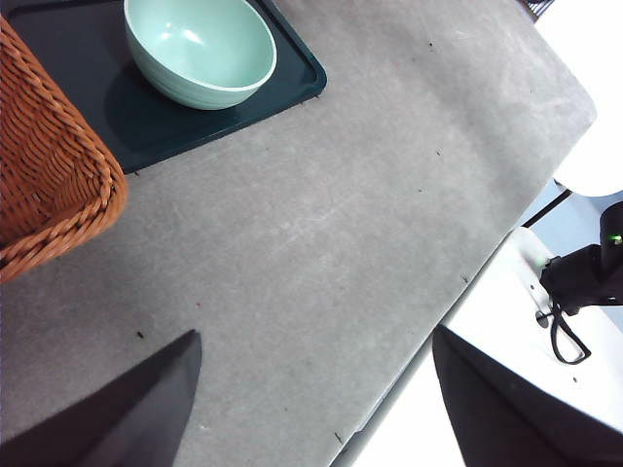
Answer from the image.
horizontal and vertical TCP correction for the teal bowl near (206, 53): 10.3 centimetres to the left, 8.4 centimetres up
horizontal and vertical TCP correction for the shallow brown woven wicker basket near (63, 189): 15.8 centimetres to the left, 0.1 centimetres up
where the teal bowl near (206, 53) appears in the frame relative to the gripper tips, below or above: above
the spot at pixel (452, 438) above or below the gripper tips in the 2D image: below
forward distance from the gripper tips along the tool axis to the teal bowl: 33.1 centimetres
